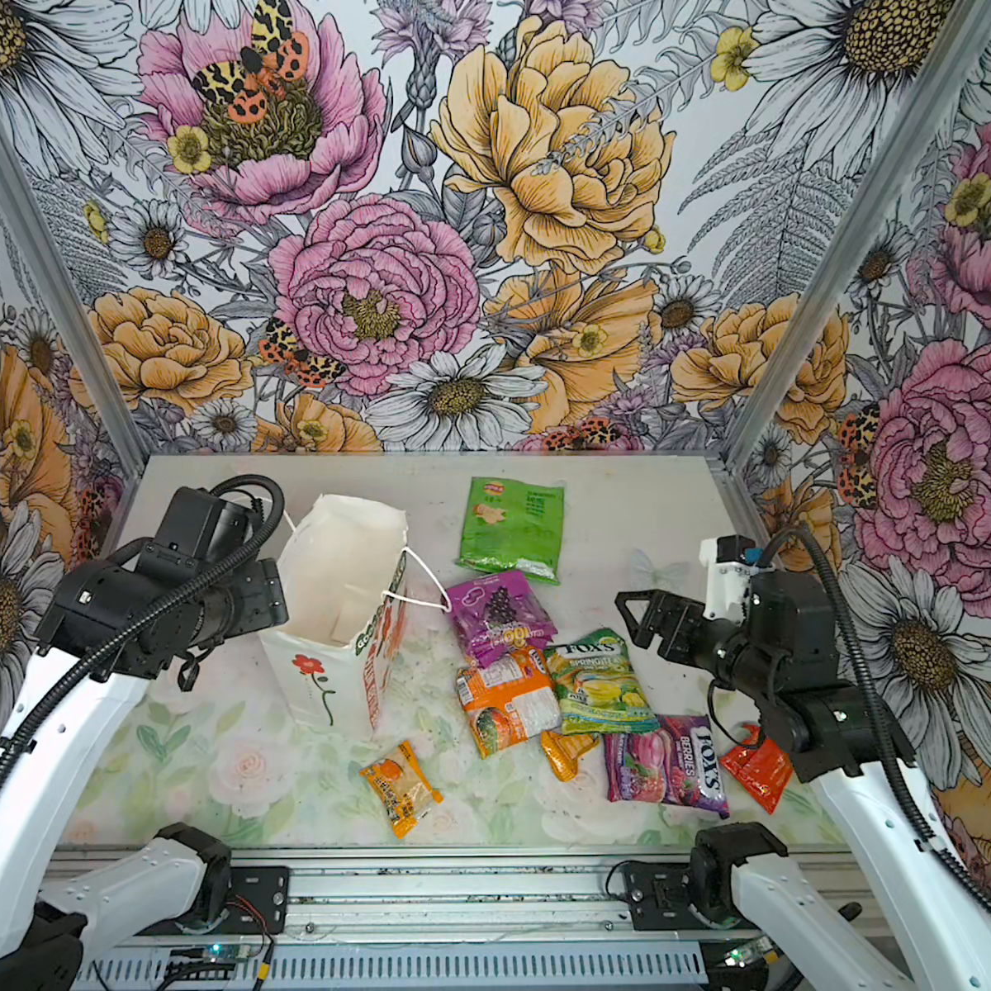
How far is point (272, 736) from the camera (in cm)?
88.7
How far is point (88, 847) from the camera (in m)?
0.795
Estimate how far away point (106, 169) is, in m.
0.854
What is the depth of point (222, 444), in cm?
124.6
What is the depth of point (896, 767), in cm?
47.7
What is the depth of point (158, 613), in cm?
42.0
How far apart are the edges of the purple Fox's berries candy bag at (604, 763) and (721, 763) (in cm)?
15.2
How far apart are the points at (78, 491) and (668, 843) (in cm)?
102.9
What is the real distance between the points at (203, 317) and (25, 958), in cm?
88.2
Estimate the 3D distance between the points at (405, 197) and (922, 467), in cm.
79.0
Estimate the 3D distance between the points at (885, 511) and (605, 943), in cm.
69.4
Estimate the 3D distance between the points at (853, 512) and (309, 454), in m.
0.937
